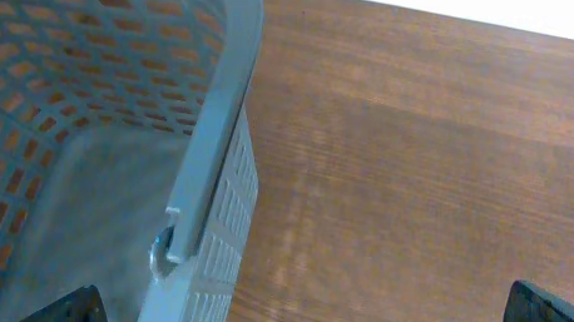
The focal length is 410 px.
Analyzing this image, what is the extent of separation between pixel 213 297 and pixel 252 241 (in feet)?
0.477

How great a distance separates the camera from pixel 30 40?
0.354 meters

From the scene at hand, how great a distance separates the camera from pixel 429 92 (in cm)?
48.6

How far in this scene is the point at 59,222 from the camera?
458mm

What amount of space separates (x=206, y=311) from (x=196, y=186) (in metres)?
0.147

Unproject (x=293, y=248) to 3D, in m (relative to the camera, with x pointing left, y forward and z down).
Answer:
(-0.008, 0.441, 0.095)

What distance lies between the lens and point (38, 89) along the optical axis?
413mm

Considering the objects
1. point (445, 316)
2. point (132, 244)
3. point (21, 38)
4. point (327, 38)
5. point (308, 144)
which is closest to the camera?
point (21, 38)

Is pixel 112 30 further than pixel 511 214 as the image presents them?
No

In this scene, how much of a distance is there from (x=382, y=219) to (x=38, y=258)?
372mm

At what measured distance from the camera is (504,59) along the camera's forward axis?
48.9cm

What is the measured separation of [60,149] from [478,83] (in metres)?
0.497

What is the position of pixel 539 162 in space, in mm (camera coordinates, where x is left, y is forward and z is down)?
(-284, 439, 1)

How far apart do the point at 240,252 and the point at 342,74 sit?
0.252 m

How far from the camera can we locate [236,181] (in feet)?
0.980

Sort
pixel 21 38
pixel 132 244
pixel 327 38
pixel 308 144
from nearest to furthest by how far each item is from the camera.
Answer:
pixel 21 38 → pixel 132 244 → pixel 308 144 → pixel 327 38

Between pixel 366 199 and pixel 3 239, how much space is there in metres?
0.375

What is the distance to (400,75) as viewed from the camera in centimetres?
49.8

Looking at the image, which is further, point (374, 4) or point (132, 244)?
point (374, 4)

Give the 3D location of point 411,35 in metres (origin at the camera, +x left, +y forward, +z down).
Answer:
(-0.161, 0.516, -0.162)

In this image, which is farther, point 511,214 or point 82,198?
point 82,198

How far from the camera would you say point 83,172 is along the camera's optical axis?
18.76 inches

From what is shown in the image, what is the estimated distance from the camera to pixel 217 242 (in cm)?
27.6
